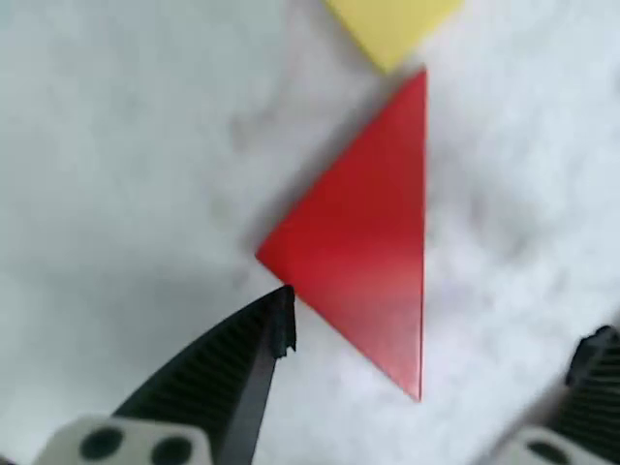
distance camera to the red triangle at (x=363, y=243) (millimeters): 135
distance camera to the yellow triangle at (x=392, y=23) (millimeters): 121
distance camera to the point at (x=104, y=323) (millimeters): 163
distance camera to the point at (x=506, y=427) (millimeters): 162
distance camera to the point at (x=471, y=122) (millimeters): 135
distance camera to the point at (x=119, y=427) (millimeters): 75
